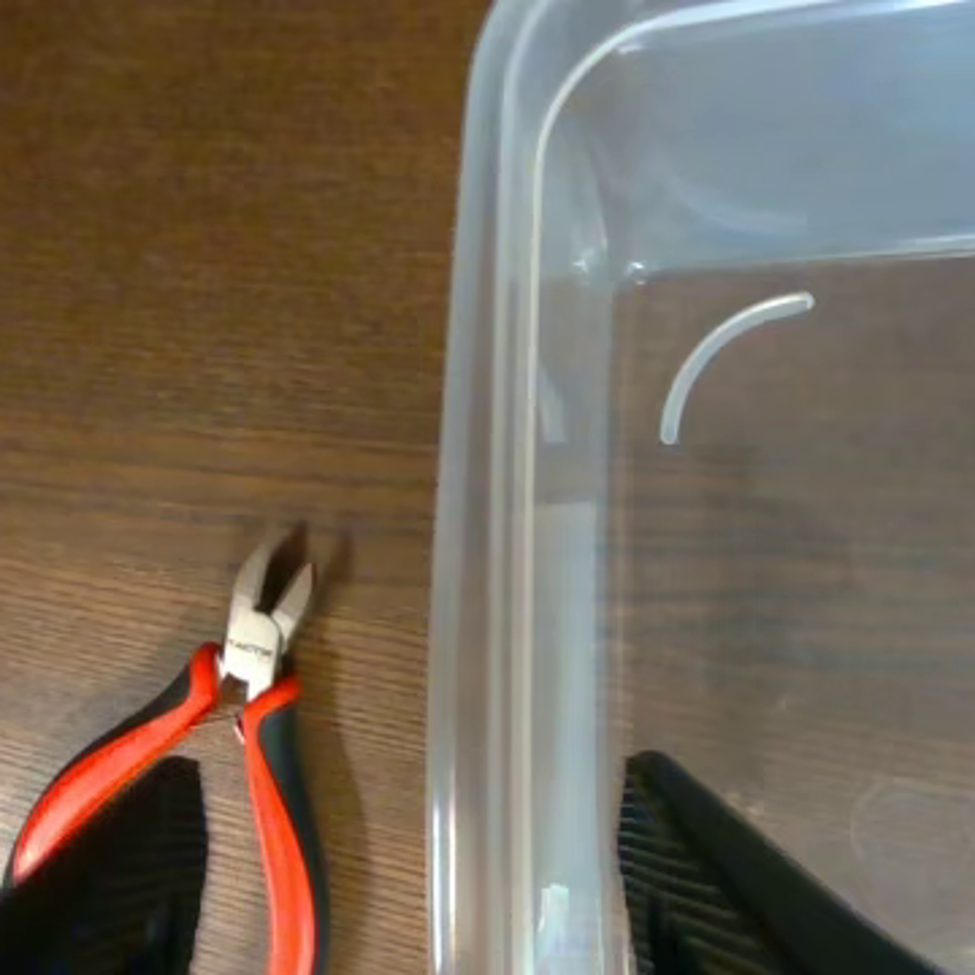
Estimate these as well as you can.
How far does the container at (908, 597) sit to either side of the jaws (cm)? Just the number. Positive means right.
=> +9.4
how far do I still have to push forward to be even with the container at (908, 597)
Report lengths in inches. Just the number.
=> 2.8
